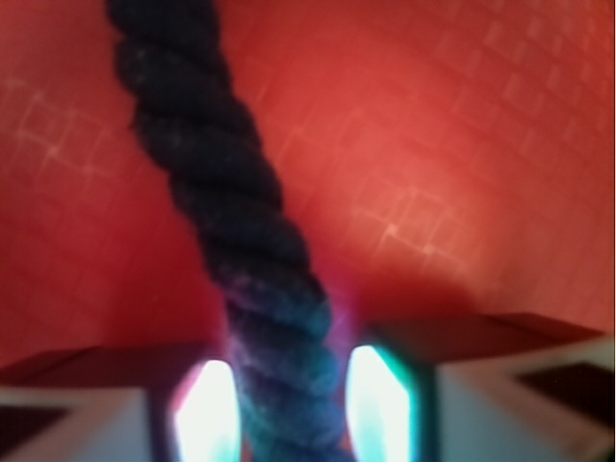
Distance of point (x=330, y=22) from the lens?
Approximately 54 millimeters
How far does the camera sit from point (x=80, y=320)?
Approximately 58 millimeters
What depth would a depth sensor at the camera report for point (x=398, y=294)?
Approximately 59 millimeters
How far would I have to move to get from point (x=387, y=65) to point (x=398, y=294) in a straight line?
Approximately 42 millimeters
